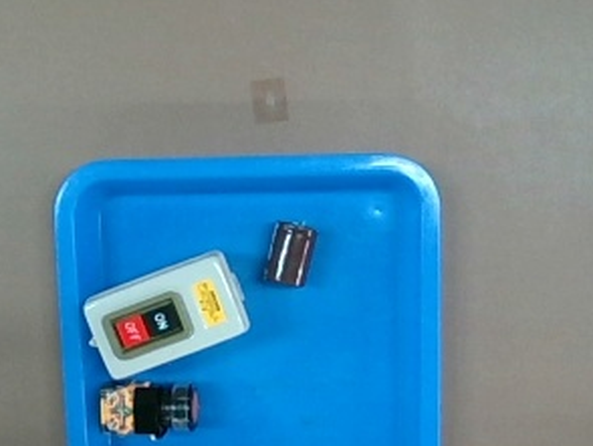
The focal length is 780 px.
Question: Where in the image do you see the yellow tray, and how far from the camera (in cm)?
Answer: I don't see the yellow tray anywhere in the frame.

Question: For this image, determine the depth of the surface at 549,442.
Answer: 57.5 cm.

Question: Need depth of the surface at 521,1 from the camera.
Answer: 56.6 cm.

